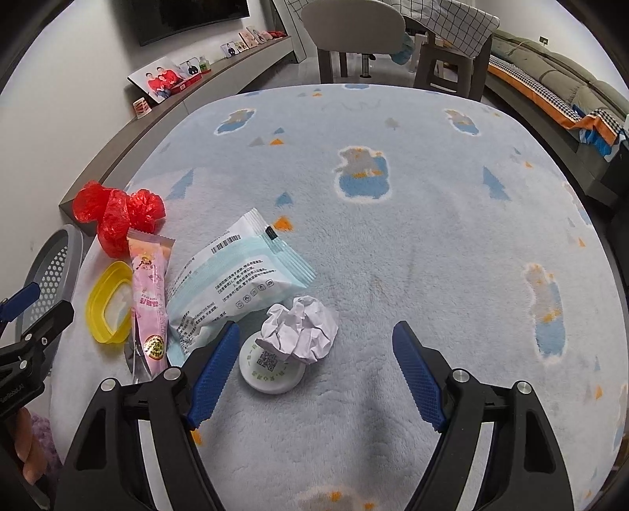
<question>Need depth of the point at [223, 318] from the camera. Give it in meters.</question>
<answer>0.123 meters</answer>
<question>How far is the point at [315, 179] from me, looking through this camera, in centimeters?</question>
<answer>21.6 centimeters</answer>
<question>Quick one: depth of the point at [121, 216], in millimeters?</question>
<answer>165 millimeters</answer>
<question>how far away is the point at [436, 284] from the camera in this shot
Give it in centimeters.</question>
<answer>15.4 centimeters</answer>
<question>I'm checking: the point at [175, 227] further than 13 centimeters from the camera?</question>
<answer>yes</answer>
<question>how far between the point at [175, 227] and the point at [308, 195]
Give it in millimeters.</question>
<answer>134 millimeters</answer>
